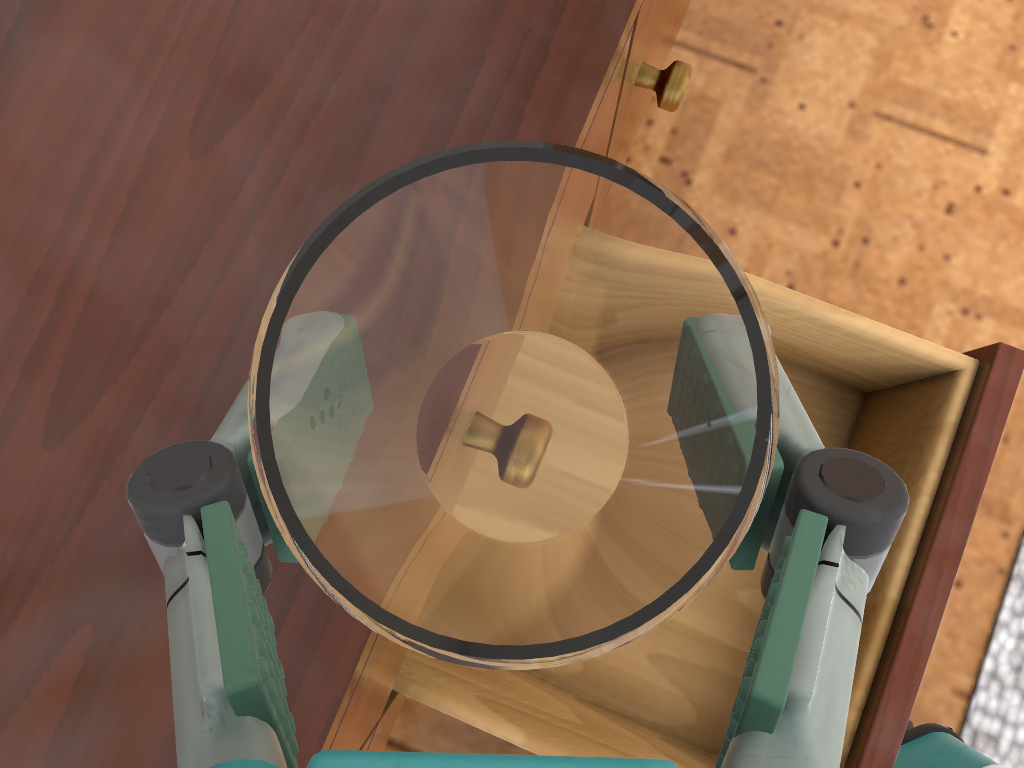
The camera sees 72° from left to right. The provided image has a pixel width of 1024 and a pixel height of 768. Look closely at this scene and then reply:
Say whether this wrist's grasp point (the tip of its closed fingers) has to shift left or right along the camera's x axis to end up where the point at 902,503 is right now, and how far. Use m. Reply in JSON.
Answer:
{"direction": "right", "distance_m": 0.051}

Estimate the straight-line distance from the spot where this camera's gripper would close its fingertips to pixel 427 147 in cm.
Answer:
15.0

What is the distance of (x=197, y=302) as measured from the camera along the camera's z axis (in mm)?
250

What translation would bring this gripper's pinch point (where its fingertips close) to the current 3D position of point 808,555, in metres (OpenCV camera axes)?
(0.036, 0.021, -0.049)

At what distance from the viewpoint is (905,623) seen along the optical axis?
0.407m

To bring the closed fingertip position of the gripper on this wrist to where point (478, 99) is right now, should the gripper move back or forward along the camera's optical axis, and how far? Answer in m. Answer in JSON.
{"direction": "forward", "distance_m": 0.120}

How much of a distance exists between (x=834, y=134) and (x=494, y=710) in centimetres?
81.1

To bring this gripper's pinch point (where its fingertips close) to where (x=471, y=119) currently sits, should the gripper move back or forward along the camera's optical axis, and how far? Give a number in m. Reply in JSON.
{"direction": "forward", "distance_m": 0.119}

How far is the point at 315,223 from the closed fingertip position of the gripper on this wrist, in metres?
0.148

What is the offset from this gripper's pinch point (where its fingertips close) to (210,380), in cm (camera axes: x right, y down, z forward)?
(-10.7, -0.2, 10.9)

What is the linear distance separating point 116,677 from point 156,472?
0.179 meters

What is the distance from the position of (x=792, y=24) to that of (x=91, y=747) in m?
1.032

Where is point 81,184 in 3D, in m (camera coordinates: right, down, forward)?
(-0.158, -0.073, 0.257)

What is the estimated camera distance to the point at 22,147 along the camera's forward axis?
260 millimetres

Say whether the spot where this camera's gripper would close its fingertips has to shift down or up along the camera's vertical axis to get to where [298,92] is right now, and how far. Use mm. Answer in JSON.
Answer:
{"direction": "up", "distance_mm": 109}

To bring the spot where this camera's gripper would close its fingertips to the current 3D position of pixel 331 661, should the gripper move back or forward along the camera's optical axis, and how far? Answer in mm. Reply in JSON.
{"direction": "forward", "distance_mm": 95}

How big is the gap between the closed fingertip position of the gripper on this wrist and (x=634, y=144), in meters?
0.837

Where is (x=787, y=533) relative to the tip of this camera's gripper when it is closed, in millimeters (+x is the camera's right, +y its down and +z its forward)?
(39, 21, -35)

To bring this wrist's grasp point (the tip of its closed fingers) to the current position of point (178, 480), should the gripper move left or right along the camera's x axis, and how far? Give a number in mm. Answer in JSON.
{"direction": "left", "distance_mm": 48}

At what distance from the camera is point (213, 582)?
0.085 meters
